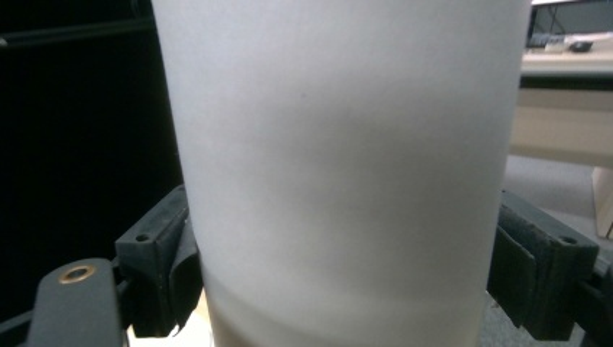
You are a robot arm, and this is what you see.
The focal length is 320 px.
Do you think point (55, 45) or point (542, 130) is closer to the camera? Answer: Point (55, 45)
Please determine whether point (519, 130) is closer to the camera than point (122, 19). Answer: No
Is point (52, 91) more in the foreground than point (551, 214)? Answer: Yes
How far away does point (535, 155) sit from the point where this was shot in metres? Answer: 1.35 meters
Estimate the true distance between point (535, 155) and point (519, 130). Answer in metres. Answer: 0.13 meters
